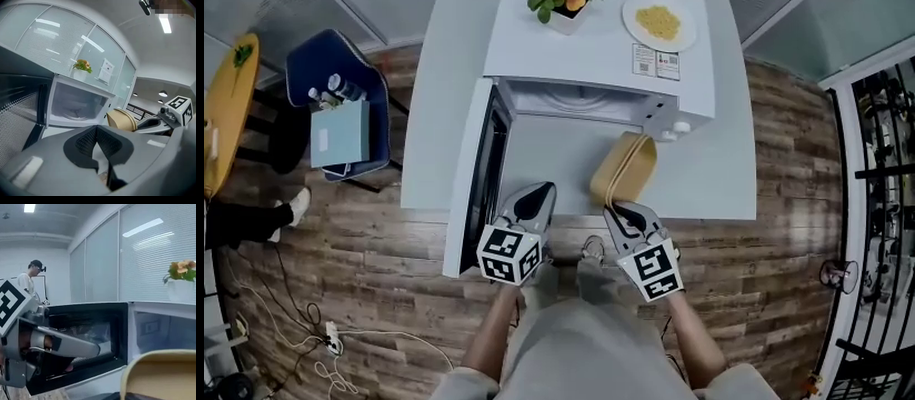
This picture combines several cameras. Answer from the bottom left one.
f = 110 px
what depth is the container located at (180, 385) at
9.8 centimeters
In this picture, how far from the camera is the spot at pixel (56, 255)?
323.7 centimeters
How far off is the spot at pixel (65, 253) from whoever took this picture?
333.8 centimeters
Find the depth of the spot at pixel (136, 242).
133.6 centimeters
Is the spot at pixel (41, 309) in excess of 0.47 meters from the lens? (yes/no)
No
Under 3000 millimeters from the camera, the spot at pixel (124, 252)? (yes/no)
Yes
